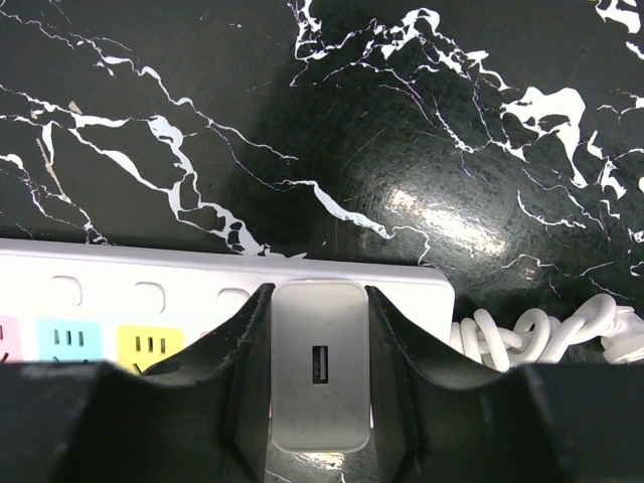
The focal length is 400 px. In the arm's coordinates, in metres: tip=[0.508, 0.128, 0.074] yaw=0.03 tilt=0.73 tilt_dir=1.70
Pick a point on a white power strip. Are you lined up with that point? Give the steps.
White power strip: pixel (119, 304)
Going straight down, the gripper lands at: (321, 297)
Error right in the picture ~ -0.102 m
Error up in the picture ~ -0.014 m
Picture right, in the arm's axes = (cos(yaw), sin(yaw)) = (cos(0.03), sin(0.03)) = (1.000, 0.030)
Picture up, in the arm's axes = (-sin(yaw), cos(yaw)) = (-0.030, 1.000)
Move = error right * picture right + error up * picture up = -0.102 * (1.000, 0.030) + (-0.014) * (-0.030, 1.000) = (-0.102, -0.017) m
Goal = tip + move = (0.508, 0.128) + (-0.102, -0.017) = (0.406, 0.111) m
Length of the move = sqrt((-0.102)**2 + (-0.017)**2) = 0.103 m
Lined up (within 0.02 m)? 0.103 >= 0.02, so no
